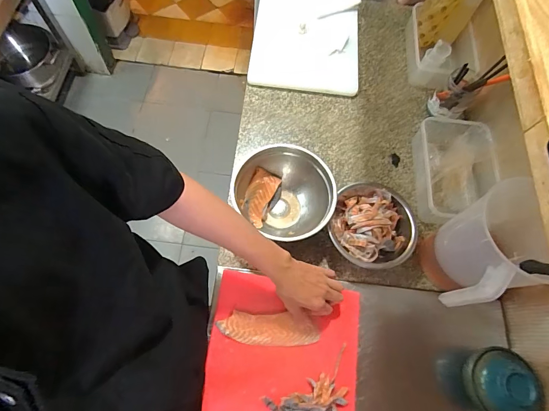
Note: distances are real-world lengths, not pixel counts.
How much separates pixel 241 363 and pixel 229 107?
1.649 meters

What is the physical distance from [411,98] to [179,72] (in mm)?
1654

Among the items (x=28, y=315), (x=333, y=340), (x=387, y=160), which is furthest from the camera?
(x=387, y=160)

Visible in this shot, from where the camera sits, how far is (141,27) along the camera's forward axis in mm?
2344

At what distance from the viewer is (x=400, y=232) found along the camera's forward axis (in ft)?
2.439

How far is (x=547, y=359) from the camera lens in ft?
1.990

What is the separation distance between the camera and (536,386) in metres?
0.560

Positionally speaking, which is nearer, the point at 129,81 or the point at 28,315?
the point at 28,315

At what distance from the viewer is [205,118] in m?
1.993

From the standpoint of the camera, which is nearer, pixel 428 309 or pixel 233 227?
pixel 233 227

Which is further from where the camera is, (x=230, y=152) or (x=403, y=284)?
(x=230, y=152)

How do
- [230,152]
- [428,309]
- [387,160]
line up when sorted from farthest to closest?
[230,152]
[387,160]
[428,309]

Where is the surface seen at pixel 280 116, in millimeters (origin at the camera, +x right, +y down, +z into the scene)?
(15, -241, 871)

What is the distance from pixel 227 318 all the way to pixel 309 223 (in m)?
0.265

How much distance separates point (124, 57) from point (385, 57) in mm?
1820

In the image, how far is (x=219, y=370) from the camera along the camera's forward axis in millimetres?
611

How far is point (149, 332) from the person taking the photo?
1.311 ft

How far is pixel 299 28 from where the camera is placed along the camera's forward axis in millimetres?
949

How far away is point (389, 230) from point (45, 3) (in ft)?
6.859

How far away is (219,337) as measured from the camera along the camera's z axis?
0.628 meters

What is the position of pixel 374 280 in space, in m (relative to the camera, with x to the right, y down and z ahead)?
(0.215, 0.161, 0.724)

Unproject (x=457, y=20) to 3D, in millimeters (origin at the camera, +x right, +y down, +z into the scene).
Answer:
(512, -523, 928)

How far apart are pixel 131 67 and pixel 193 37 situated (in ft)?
1.683
